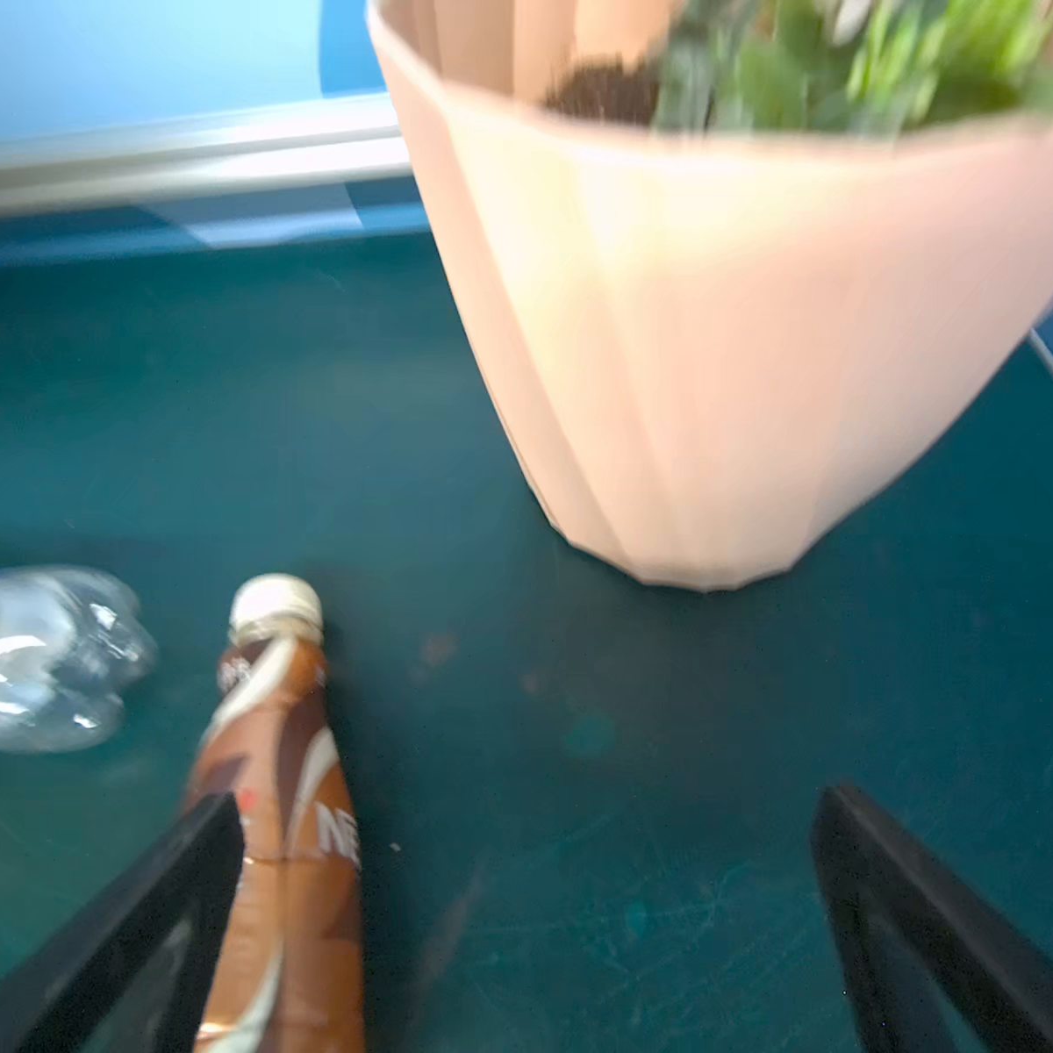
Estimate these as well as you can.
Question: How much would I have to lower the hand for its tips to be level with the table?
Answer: 0.125 metres

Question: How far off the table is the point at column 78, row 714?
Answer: 0.029 metres

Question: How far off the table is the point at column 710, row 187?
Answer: 0.177 metres

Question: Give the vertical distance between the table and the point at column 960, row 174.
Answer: 0.178 metres

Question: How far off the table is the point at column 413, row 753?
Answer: 0.000 metres

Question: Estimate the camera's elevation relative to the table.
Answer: 0.230 metres

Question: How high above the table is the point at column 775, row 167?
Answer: 0.180 metres

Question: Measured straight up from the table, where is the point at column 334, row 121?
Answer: 0.085 metres

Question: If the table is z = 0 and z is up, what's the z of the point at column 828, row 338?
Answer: 0.146 metres

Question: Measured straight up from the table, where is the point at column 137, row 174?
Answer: 0.075 metres

